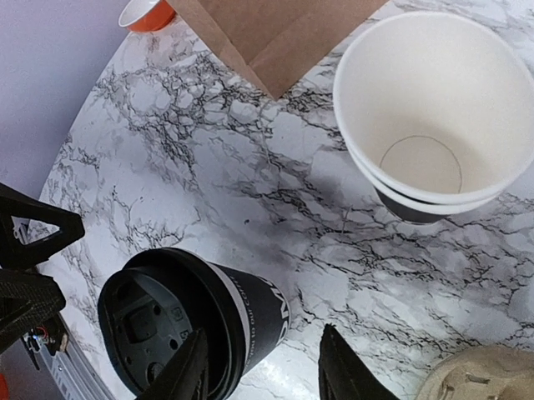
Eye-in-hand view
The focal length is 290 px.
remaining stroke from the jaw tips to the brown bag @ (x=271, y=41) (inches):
7.5
